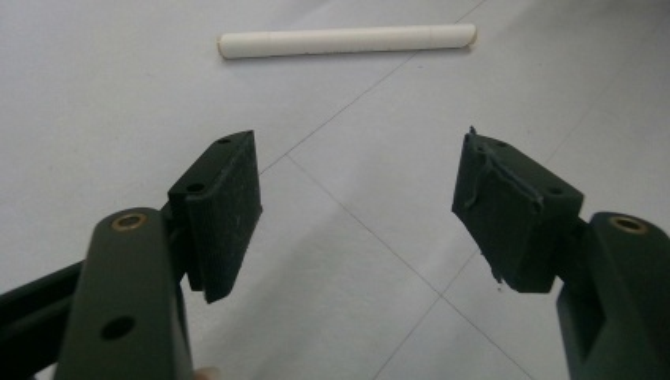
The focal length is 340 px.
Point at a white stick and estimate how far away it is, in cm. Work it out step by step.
Position in the image: (348, 40)
Opposite edges: (218, 46), (475, 34)
Size in the image = √((475 − 218)² + (46 − 34)²) = 257 px
Actual size ≈ 14.3 cm
Depth = focal length × actual size / size in the image = 340 × 14.3 / 257 = 18.9 cm
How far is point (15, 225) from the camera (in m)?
0.14
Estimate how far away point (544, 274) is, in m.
0.08
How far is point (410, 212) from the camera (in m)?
0.15
